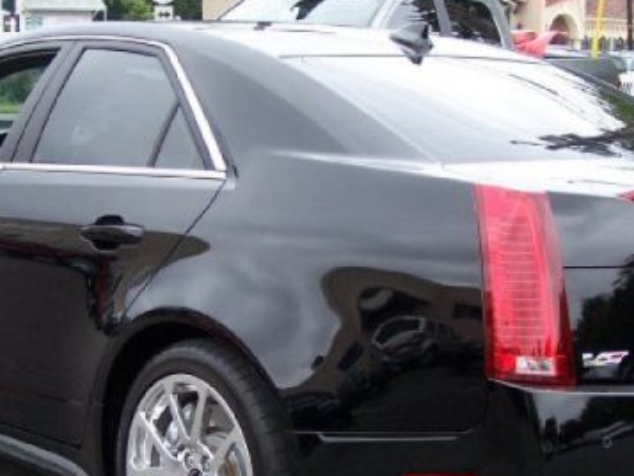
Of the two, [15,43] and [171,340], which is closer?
[171,340]

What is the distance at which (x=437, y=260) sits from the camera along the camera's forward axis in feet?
11.3

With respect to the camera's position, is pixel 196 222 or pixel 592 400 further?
pixel 196 222

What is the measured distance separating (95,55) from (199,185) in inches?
33.4

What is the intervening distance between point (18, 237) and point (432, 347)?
1.62 meters

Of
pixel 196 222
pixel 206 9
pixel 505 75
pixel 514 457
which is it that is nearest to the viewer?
pixel 514 457

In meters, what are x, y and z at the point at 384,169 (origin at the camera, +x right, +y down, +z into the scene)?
(0.17, -0.17, 3.70)

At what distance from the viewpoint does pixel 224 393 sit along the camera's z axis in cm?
372

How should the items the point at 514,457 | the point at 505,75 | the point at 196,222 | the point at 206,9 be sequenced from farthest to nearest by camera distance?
the point at 206,9 > the point at 505,75 > the point at 196,222 > the point at 514,457

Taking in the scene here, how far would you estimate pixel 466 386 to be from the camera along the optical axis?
3.37 m

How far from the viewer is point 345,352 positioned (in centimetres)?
351

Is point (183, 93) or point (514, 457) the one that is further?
point (183, 93)

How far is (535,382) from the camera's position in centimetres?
331

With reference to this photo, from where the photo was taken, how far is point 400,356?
11.3ft

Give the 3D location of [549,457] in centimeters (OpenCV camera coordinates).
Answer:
(53, 50, 327)

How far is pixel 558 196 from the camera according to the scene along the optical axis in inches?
136

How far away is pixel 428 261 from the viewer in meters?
3.46

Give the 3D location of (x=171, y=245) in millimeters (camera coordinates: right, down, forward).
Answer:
(-399, 22, 3997)

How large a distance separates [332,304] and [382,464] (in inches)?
16.1

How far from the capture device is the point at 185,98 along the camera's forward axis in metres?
4.28

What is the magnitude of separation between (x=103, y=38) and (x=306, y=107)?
37.9 inches

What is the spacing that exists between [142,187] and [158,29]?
0.61 m

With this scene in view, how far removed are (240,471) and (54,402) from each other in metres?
0.85
